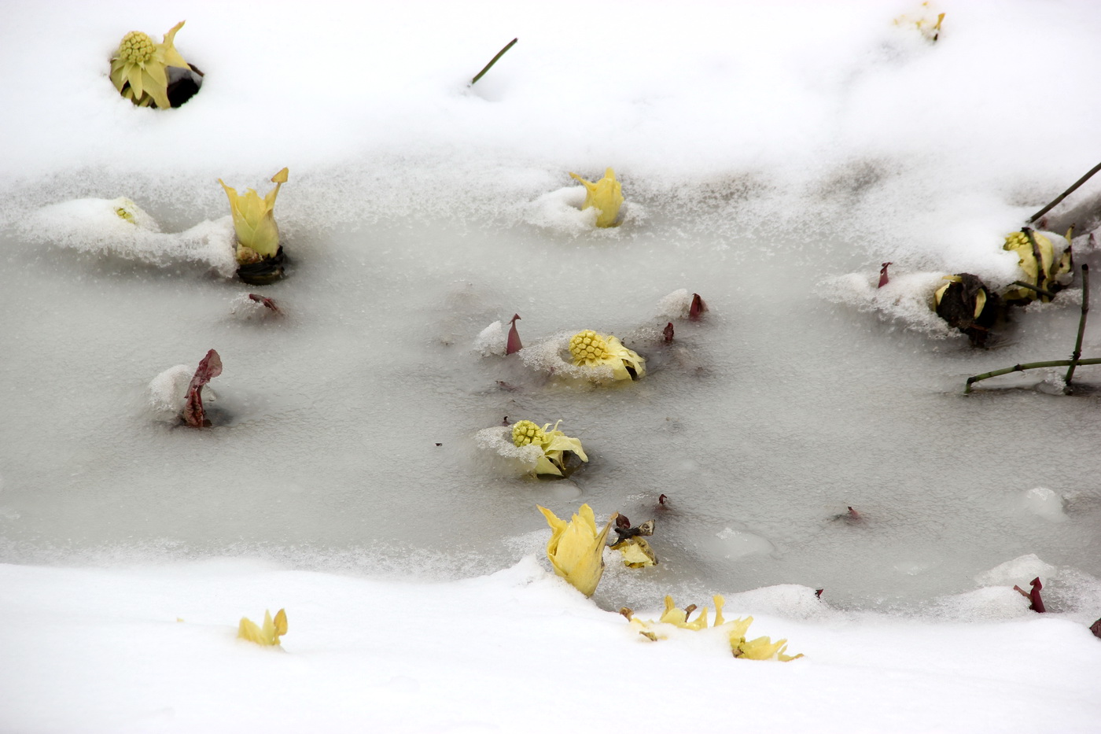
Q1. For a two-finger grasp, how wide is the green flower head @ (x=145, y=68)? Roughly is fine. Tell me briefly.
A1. About 6 cm across.

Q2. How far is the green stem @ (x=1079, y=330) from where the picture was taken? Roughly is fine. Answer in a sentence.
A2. That's 78 cm.

